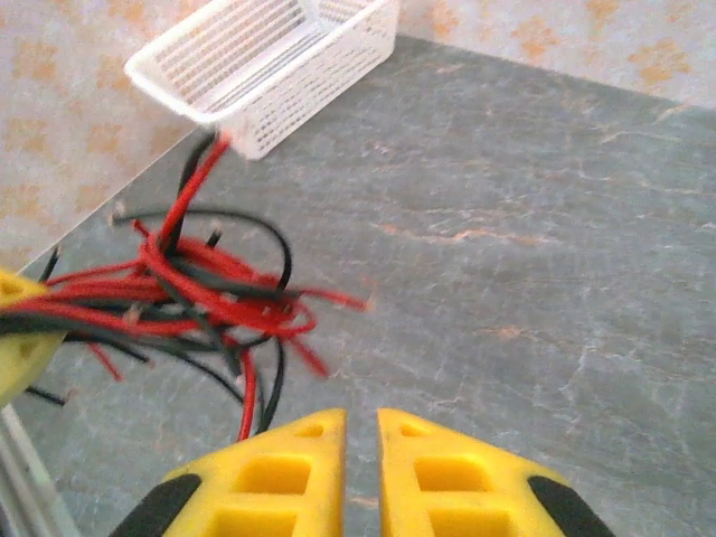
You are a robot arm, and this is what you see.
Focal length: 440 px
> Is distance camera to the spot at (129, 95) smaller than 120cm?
yes
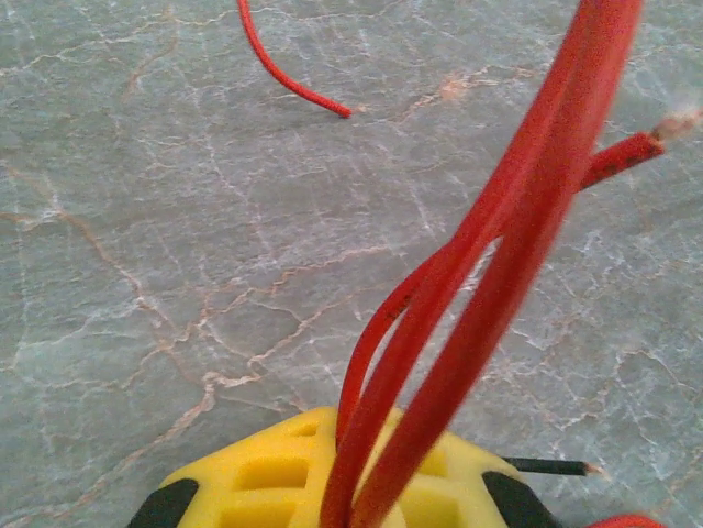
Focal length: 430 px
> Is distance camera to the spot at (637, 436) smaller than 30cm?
yes
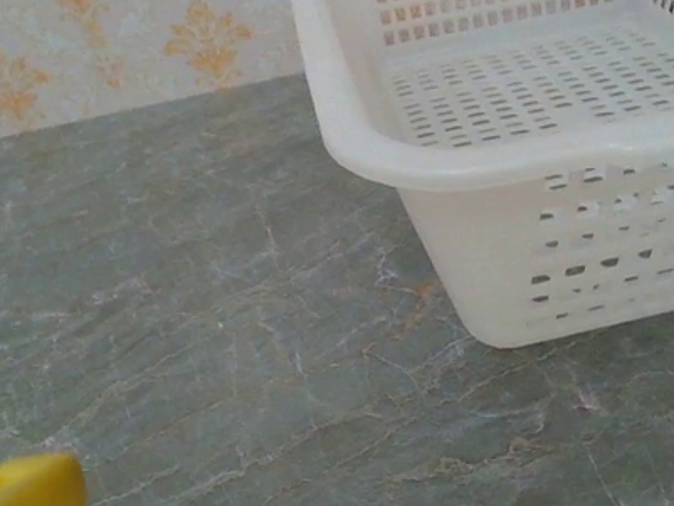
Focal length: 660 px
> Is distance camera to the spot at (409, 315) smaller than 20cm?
no
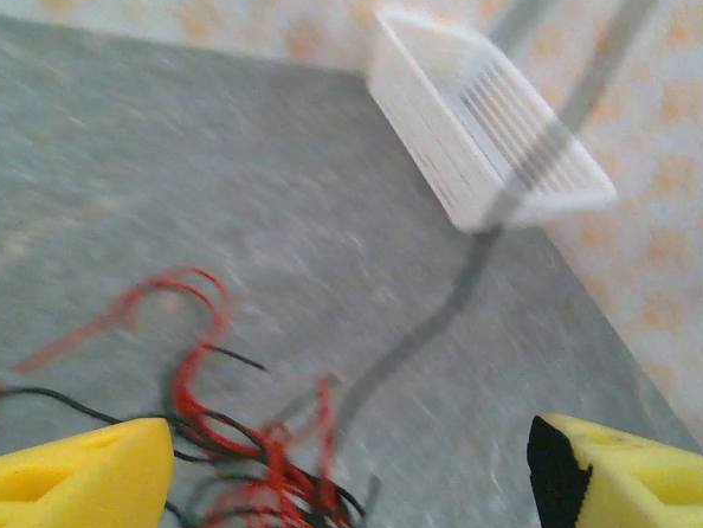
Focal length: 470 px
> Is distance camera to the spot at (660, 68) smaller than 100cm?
yes
